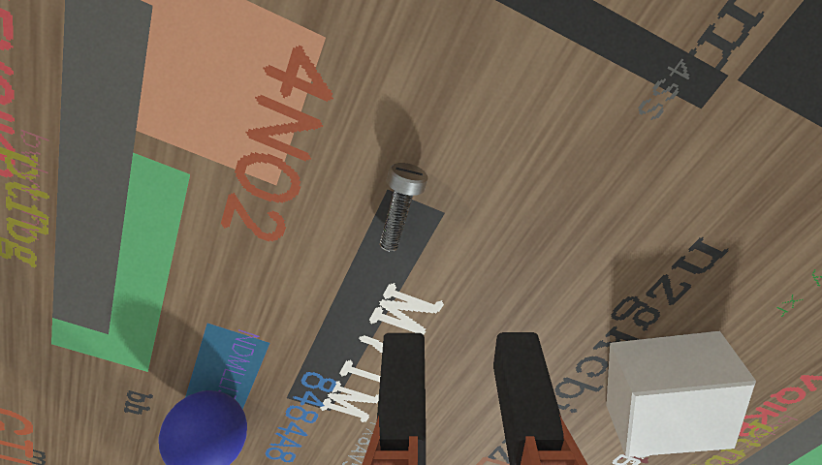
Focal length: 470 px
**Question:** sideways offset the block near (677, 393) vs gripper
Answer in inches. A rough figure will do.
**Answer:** 4 in right

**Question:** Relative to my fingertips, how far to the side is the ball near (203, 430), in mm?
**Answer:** 115 mm left

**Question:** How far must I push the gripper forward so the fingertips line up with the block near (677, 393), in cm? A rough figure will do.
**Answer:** 5 cm

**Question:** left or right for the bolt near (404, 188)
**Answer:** Left

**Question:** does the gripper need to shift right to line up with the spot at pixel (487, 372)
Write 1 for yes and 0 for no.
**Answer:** 1

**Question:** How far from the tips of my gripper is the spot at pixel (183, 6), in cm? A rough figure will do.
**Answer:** 14 cm

